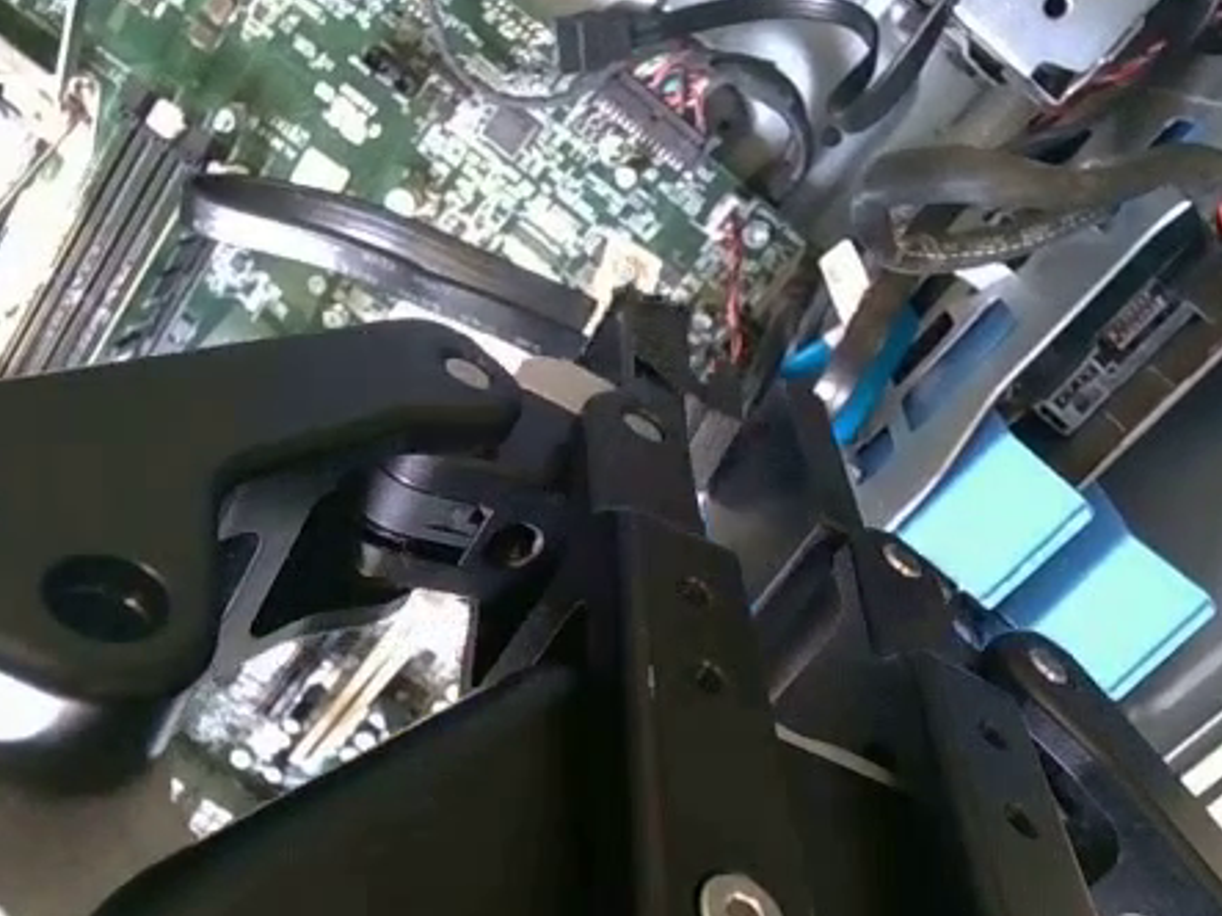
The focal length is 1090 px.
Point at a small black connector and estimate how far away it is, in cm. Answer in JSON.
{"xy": [594, 42], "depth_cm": 26.9}
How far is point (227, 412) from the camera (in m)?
0.09
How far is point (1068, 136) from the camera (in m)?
0.22
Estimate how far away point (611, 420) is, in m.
0.12
